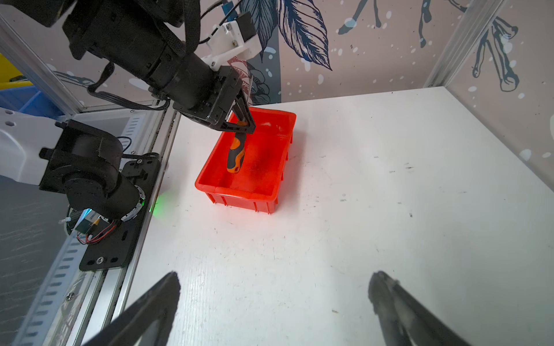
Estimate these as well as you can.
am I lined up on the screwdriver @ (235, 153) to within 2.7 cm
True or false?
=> False.
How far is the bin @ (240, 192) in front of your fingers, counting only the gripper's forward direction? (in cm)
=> Around 18.7 cm forward.
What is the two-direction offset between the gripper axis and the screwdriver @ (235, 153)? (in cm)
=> Shift 6.0 cm to the left and 2.8 cm down.
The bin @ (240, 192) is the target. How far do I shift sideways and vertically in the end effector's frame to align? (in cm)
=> The alignment correction needed for the bin @ (240, 192) in the gripper frame is 5.1 cm to the left and 7.3 cm down.
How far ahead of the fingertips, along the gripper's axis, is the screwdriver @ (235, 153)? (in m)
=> It's 0.221 m.
